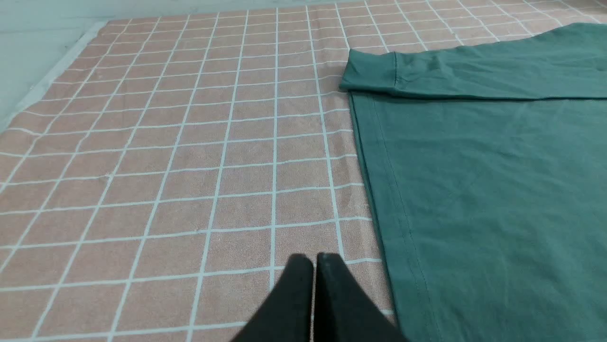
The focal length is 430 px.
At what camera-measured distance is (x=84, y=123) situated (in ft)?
1.489

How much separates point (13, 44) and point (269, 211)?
0.617m

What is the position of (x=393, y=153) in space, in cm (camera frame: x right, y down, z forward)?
(7.7, -2.0, 37.3)

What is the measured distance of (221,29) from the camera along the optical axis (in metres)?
0.651

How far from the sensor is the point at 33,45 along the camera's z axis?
2.232 feet

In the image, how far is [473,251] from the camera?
0.939ft

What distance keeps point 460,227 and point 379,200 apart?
6.1 cm

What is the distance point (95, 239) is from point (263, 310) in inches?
10.93

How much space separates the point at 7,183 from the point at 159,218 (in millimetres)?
159

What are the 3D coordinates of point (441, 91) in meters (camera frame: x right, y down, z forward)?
(0.139, -0.087, 0.441)

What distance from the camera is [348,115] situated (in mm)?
432

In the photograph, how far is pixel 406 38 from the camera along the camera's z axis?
57.9cm

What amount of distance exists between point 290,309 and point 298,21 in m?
0.633

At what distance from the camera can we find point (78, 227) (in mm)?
330

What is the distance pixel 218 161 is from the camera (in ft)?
1.265

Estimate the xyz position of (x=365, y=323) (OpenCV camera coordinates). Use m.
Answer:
(0.011, 0.027, 0.080)

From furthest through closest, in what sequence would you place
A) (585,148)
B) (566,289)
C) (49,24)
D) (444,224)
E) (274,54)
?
1. (49,24)
2. (274,54)
3. (585,148)
4. (444,224)
5. (566,289)

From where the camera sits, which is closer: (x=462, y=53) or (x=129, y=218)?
(x=129, y=218)

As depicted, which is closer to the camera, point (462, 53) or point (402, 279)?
point (402, 279)

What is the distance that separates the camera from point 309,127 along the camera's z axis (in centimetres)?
42.1

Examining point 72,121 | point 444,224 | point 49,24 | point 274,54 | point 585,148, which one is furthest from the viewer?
point 49,24

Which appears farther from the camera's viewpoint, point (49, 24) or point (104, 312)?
point (49, 24)

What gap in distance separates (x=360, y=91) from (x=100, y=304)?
0.319 meters
